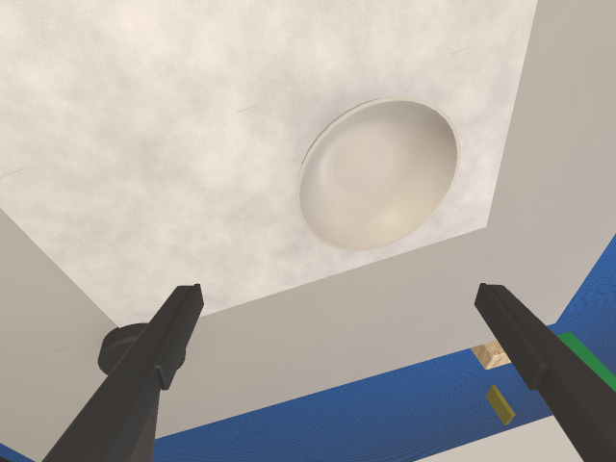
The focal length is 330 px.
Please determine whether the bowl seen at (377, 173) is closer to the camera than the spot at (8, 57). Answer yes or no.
No.
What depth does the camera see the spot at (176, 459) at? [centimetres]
Maybe 232.5 cm.
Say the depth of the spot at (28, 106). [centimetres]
It's roughly 21.8 cm from the lens.
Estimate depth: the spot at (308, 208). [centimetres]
28.9 cm from the camera.
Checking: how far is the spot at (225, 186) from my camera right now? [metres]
Roughly 0.288 m.
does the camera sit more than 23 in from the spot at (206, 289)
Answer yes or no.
No.
